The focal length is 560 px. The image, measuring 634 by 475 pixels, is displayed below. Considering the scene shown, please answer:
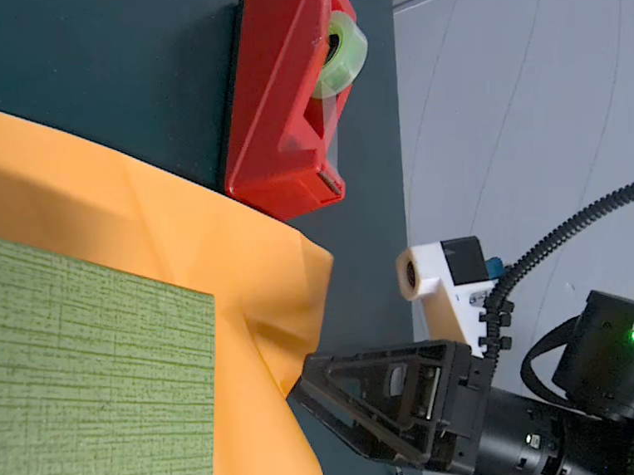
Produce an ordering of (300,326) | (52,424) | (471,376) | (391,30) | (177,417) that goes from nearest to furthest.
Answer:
(52,424)
(177,417)
(471,376)
(300,326)
(391,30)

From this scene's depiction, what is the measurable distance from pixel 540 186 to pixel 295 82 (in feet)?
1.51

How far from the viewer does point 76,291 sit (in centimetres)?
15.2

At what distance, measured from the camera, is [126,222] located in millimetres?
281

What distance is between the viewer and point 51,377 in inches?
5.42

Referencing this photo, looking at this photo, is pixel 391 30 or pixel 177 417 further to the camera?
pixel 391 30

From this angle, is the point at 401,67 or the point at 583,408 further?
the point at 401,67

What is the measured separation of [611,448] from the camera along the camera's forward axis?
379 mm

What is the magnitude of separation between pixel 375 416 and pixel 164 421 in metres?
0.21

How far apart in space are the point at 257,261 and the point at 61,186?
0.14 metres

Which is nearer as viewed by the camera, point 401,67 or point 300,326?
point 300,326

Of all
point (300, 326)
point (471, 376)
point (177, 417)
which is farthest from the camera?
point (300, 326)

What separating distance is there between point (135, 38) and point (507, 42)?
0.59m

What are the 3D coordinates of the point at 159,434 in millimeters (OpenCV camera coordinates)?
(-52, 61, 176)

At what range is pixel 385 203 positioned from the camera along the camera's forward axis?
0.70 metres

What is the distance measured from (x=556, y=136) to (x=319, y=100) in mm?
452

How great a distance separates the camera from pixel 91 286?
6.19 inches

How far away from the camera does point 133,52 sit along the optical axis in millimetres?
312

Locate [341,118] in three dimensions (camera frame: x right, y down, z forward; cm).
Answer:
(1.6, -10.7, 60.7)

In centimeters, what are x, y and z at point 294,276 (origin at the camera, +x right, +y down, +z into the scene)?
(-1.7, 2.5, 38.4)

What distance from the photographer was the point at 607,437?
381 mm

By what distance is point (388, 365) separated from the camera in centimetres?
37.3

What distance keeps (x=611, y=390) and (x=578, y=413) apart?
0.03m
